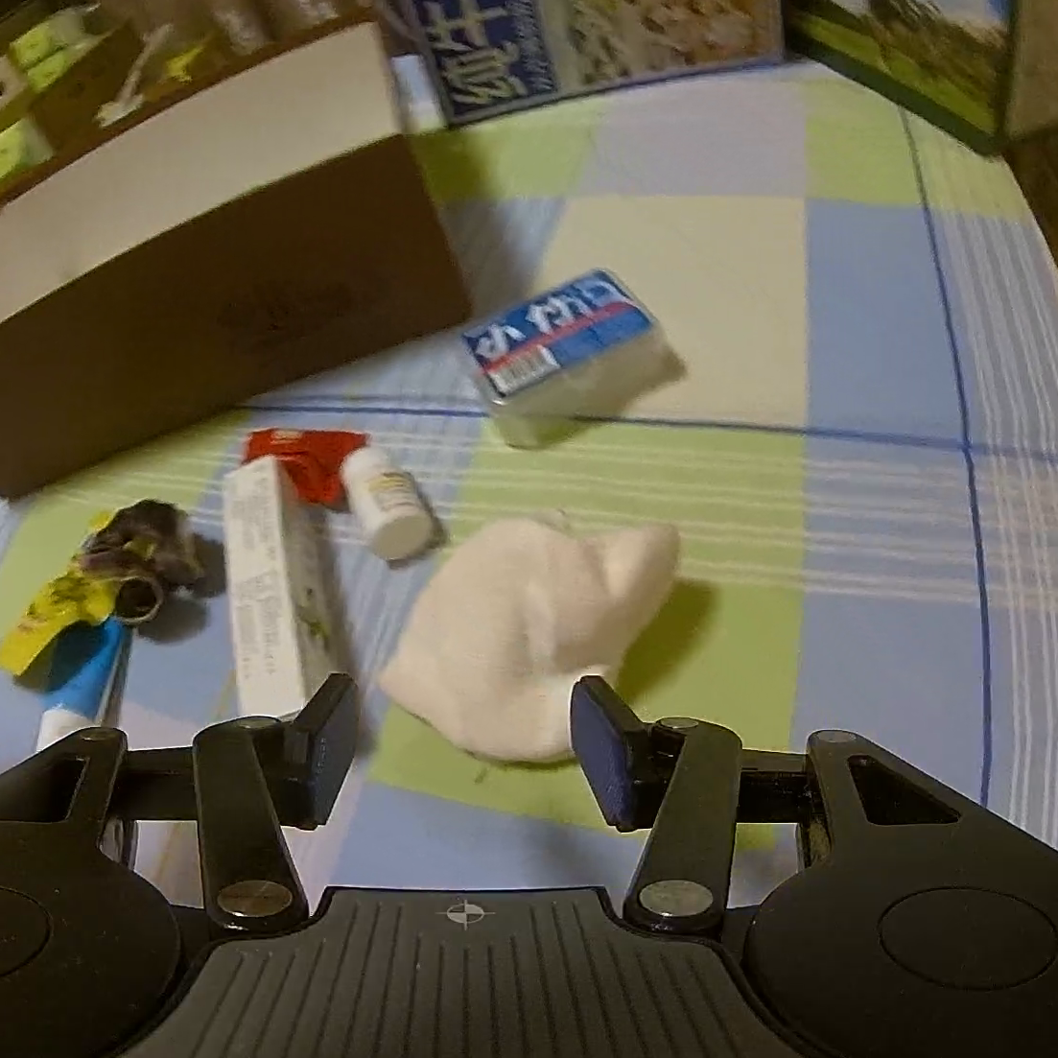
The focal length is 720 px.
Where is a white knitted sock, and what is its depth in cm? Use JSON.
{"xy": [532, 607], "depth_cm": 22.4}
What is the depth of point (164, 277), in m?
0.315
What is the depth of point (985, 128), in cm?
32.2
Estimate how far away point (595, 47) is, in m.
0.445
